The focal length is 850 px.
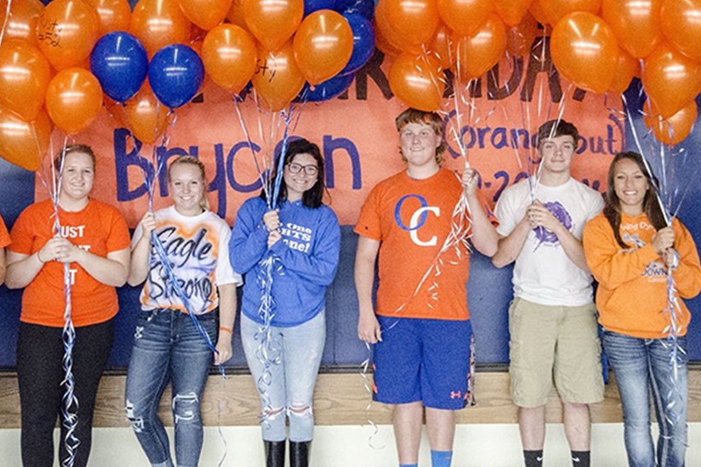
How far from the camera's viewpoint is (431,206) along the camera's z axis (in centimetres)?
323

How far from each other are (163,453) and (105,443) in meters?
0.36

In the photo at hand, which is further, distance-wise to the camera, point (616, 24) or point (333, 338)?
point (333, 338)

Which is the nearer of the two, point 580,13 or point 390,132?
point 580,13

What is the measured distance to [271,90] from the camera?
300 centimetres

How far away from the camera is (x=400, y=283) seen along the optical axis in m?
3.20

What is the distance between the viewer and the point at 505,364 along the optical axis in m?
3.57

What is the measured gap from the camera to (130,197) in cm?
351

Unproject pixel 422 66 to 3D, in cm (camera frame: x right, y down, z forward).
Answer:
(26, -61, 311)

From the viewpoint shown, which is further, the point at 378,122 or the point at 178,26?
the point at 378,122

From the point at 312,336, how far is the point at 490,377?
82 cm

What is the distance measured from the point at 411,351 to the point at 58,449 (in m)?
1.44

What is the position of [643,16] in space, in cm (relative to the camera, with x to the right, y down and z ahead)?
(96, -71, 284)

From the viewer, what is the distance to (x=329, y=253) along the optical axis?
3.19 metres

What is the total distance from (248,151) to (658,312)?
1.69m

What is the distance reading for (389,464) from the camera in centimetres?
354

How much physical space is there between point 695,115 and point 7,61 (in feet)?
8.31

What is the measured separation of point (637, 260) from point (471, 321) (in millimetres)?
770

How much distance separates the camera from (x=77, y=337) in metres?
3.06

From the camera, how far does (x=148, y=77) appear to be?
3.01 metres

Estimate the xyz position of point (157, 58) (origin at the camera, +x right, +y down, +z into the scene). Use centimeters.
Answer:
(-68, -62, 293)
